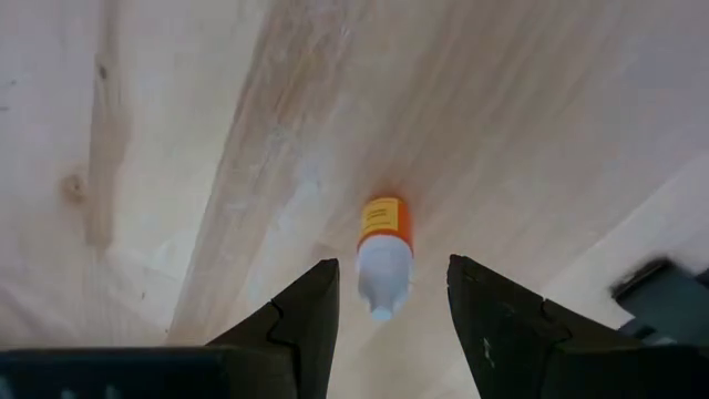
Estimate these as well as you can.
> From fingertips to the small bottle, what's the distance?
0.3 inches
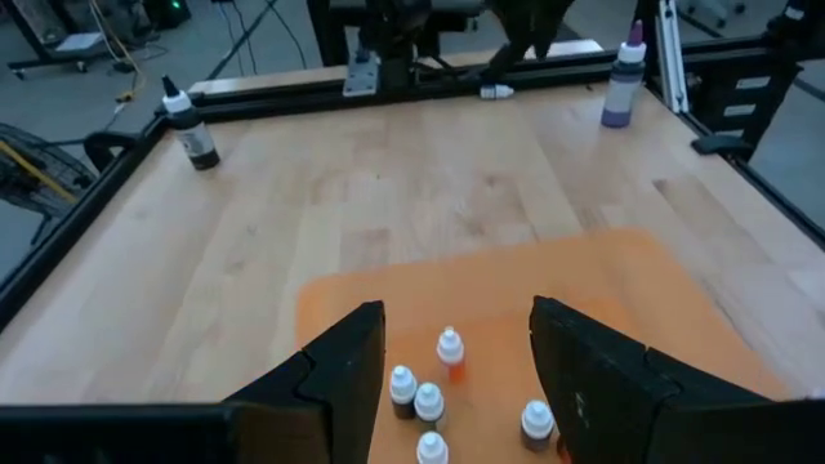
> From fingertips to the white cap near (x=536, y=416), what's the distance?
6.1 inches
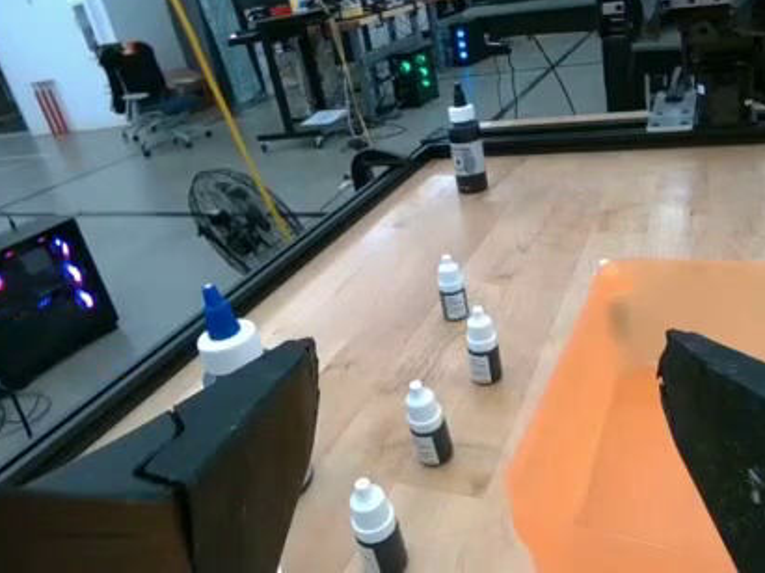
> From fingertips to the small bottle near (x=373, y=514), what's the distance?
6.6 inches
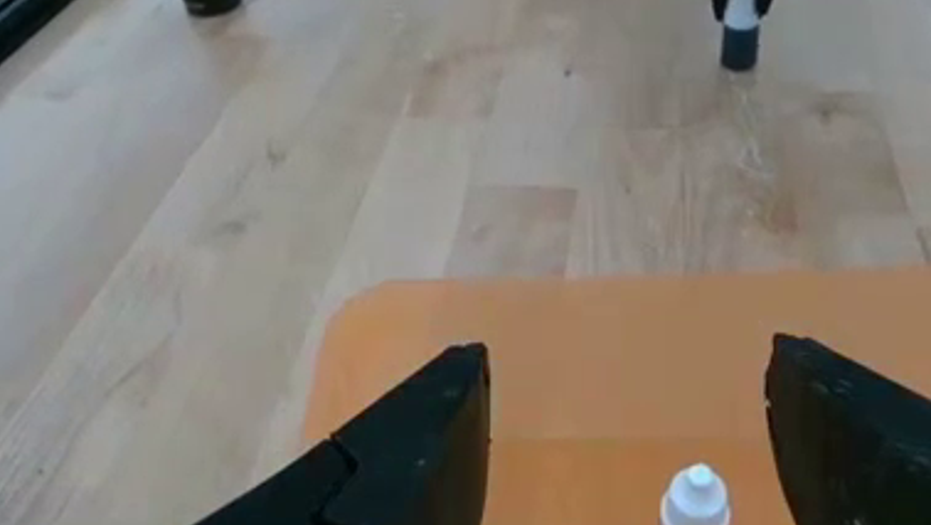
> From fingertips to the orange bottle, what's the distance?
4.1 inches
